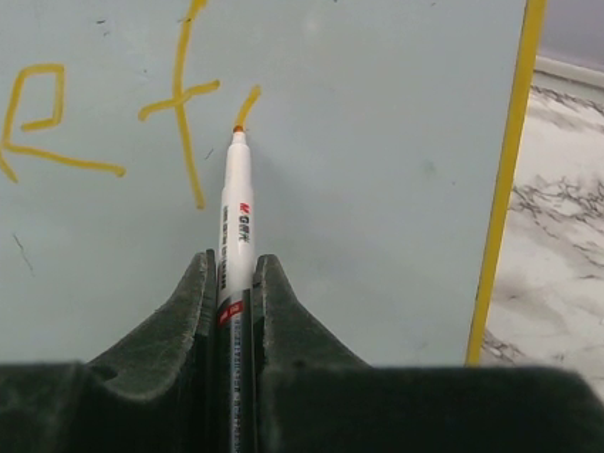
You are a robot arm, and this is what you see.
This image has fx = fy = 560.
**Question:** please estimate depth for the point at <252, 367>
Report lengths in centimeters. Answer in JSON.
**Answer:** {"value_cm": 10.2}

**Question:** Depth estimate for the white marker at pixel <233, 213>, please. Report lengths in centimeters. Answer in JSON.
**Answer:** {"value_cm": 15.5}

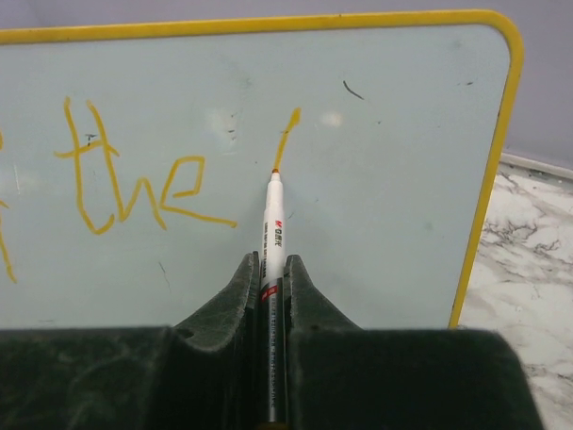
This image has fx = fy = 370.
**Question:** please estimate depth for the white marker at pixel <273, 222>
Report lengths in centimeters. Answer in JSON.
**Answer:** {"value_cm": 16.2}

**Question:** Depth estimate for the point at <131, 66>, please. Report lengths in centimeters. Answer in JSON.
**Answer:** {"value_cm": 17.1}

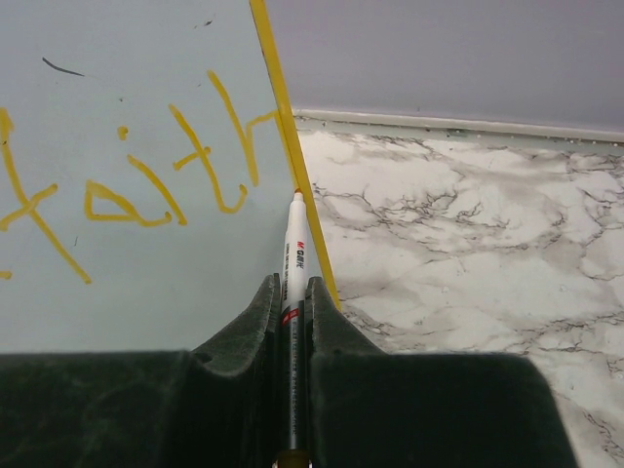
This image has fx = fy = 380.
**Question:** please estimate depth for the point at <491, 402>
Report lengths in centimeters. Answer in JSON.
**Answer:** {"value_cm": 3.1}

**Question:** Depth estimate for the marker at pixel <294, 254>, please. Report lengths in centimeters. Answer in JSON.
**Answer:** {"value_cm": 15.7}

